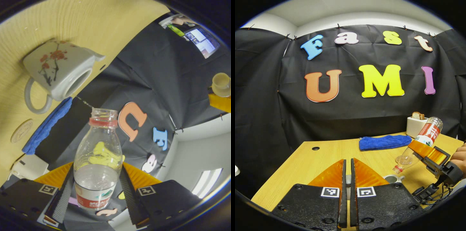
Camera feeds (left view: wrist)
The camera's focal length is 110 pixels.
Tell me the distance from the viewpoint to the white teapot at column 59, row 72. 7.0 cm.
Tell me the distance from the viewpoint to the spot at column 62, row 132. 59.2 cm.
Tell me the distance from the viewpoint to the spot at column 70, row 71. 7.2 cm.
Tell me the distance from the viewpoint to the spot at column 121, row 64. 95.6 cm.
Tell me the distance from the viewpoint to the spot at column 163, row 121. 130.5 cm.
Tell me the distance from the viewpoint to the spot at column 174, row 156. 214.9 cm.
